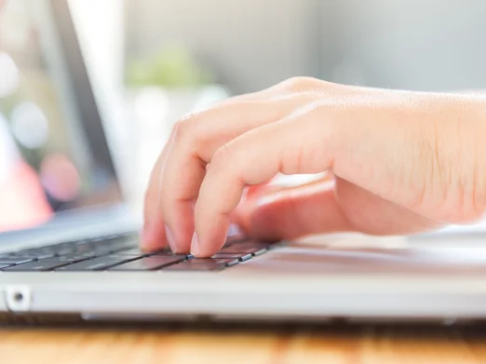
At what distance from the camera does the black key near column 94, row 263 appear? Roughly is fine.
0.36 m

